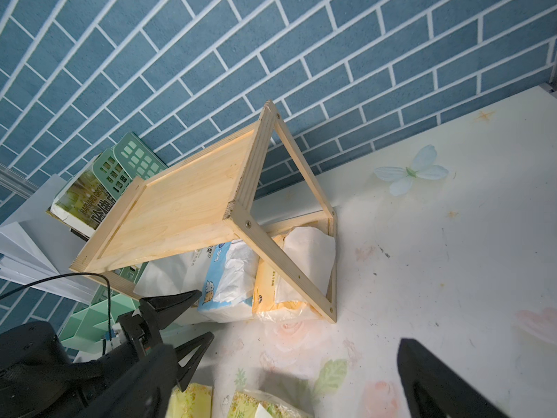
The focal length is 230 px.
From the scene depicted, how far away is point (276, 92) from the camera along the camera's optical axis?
18.13 inches

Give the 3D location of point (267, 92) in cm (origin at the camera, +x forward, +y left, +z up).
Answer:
(46.2, 2.1, 20.9)

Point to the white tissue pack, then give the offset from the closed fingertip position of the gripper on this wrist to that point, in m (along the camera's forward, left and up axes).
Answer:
(166, 271), offset (0.326, 0.202, -0.052)

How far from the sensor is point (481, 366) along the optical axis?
0.751 feet

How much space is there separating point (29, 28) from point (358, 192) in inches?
25.53

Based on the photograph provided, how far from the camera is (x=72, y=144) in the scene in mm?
600

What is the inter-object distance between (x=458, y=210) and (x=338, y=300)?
0.690 ft

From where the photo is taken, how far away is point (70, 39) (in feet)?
1.418

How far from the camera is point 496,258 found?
0.278m

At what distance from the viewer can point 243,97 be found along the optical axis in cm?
47.5

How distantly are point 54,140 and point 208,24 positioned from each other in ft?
1.643

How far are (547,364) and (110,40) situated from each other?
2.349 feet

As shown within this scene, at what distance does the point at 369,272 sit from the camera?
34.8 centimetres

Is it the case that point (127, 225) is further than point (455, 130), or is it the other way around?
point (455, 130)

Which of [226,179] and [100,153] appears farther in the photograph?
[100,153]

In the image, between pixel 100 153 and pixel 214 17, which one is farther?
pixel 100 153

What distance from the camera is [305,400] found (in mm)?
291

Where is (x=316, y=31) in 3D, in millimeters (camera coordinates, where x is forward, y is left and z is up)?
(387, -62, 267)
